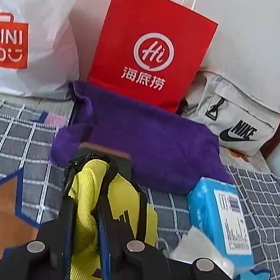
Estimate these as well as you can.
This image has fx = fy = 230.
The camera's distance to the spot at pixel x=1, y=36 comes out to 29.9 cm.
The distance from the camera to the spot at pixel x=119, y=81 exceeds that to the spot at pixel x=229, y=184 by 9.4 cm.
Looking at the spot at pixel x=120, y=131 and the spot at pixel x=227, y=141, what sits nearer the lens is the spot at pixel x=120, y=131.
